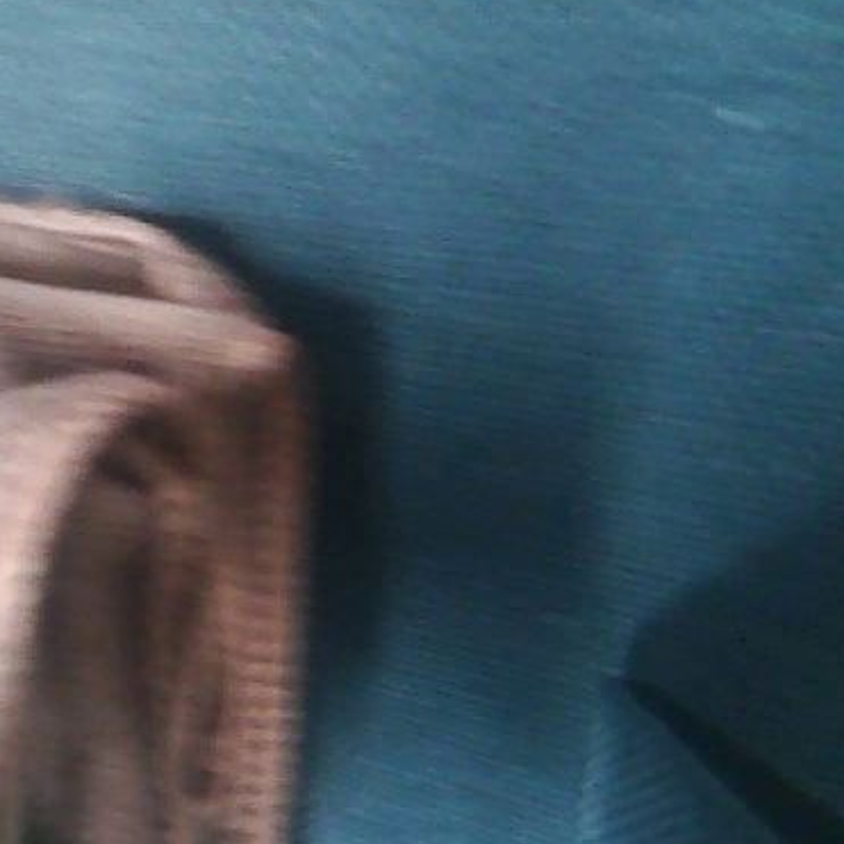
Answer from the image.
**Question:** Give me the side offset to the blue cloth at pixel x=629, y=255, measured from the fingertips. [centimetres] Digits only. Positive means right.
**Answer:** +3.8

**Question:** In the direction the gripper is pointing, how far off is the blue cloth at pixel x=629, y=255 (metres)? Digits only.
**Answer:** 0.019

